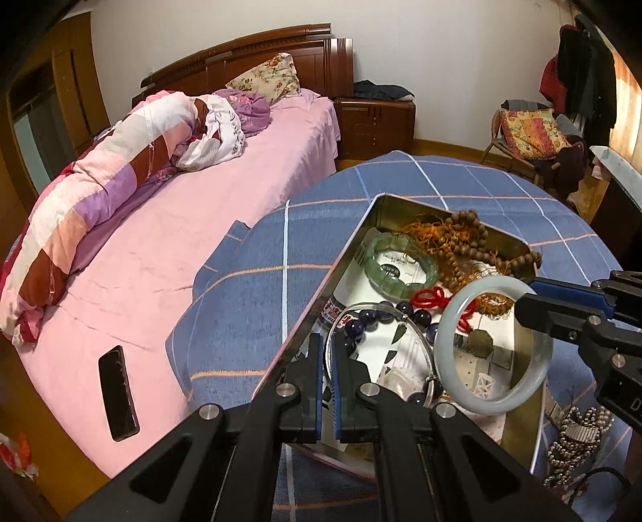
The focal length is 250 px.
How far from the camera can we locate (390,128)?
1396 millimetres

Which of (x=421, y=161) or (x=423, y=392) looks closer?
(x=423, y=392)

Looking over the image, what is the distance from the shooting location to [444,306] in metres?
0.169

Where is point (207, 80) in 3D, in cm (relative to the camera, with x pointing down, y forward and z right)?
(-150.4, 128.2, -88.8)

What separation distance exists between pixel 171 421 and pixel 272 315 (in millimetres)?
248

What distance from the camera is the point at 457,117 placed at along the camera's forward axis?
1521mm

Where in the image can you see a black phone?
(118,398)

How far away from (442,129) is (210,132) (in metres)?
1.832

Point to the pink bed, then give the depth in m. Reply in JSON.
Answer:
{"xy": [161, 249], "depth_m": 0.469}

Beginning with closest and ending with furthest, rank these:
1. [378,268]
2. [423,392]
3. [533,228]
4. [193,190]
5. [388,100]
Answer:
[423,392] → [378,268] → [533,228] → [193,190] → [388,100]

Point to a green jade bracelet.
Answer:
(385,281)

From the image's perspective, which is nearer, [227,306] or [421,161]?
[227,306]

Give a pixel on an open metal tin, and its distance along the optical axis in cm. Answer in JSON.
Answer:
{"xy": [353, 241], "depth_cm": 16.8}

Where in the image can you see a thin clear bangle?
(362,306)

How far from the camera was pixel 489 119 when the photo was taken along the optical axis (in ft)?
4.681

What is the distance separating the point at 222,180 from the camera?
65.1 centimetres

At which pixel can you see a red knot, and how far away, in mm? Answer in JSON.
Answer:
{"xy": [429, 299], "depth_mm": 167}

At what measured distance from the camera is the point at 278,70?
1.170 m

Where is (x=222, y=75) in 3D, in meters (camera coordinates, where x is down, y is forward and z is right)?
(-1.495, 1.257, -0.747)

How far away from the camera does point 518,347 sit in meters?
0.139

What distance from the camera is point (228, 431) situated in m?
0.061

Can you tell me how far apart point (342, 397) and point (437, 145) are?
2.272 m

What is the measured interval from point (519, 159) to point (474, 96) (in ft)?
3.191
